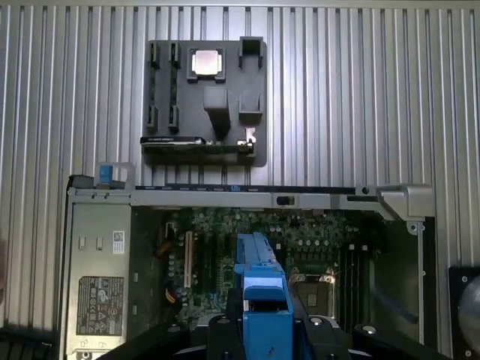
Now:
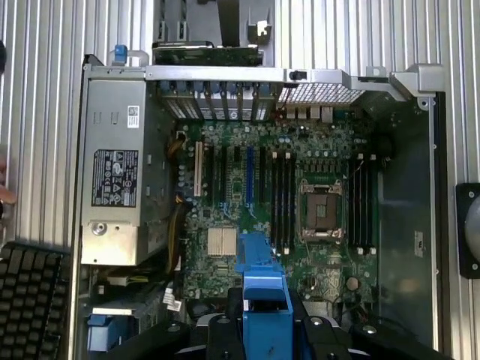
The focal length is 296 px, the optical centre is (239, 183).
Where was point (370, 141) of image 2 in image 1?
[361, 229]
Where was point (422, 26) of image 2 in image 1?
[415, 106]
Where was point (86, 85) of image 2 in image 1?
[71, 210]
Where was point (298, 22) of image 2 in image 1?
[290, 102]
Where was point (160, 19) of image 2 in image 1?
[150, 102]
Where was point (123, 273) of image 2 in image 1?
out of view
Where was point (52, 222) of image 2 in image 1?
[42, 307]
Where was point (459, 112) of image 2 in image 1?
[452, 194]
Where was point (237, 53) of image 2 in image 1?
[227, 147]
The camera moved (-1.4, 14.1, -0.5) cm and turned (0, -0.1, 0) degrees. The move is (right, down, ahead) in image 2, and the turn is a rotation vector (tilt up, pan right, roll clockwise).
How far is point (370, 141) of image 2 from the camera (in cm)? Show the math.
In image 1: (361, 229)
Lens distortion: small
Without the rotation = (361, 229) rotated by (0, 0.1, 0) degrees = (362, 229)
Shift in y = 229 - 141 = 88 px
Pixels from centre = 229 - 183 = 46 px
Depth = (focal length × move down - pixels from centre × move ahead) / shift = (296 × 14.1 - 46 × (-0.5)) / 88 = (4173.6 - (-23)) / 88 = 4196.6 / 88 = 47.7 cm
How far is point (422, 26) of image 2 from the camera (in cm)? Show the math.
In image 1: (415, 106)
Lens distortion: small
Without the rotation = (415, 106) rotated by (0, 0.1, 0) degrees = (416, 106)
Shift in y = 106 - 26 = 80 px
Pixels from centre = 106 - 183 = -77 px
Depth = (focal length × move down - pixels from centre × move ahead) / shift = (296 × 14.1 - (-77) × (-0.5)) / 80 = (4173.6 - 38.5) / 80 = 4135.1 / 80 = 51.7 cm
